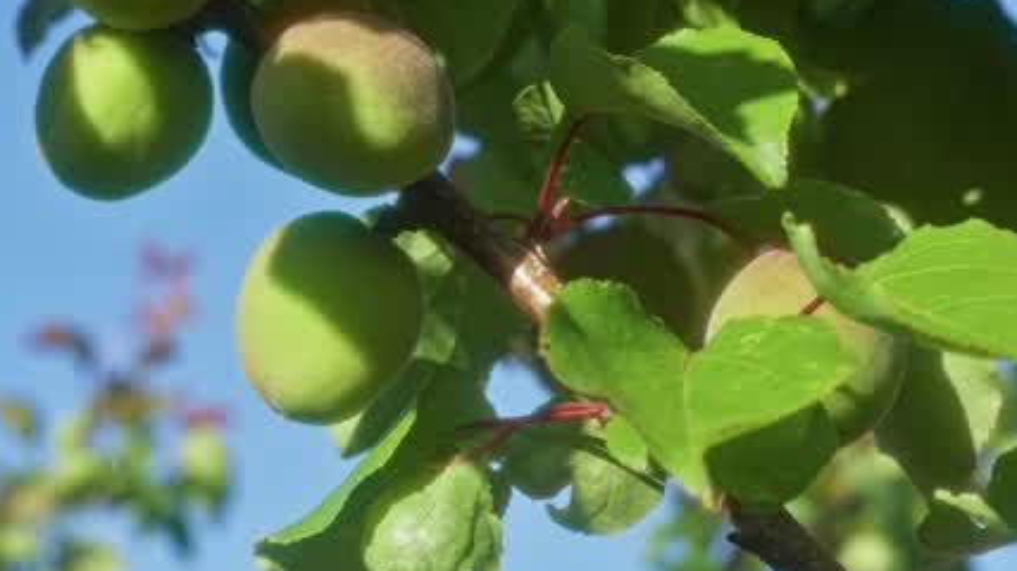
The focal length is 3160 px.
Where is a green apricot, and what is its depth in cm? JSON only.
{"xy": [327, 315], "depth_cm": 53.9}
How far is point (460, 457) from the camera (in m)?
0.550
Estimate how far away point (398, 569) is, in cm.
54.2
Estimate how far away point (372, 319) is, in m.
0.539
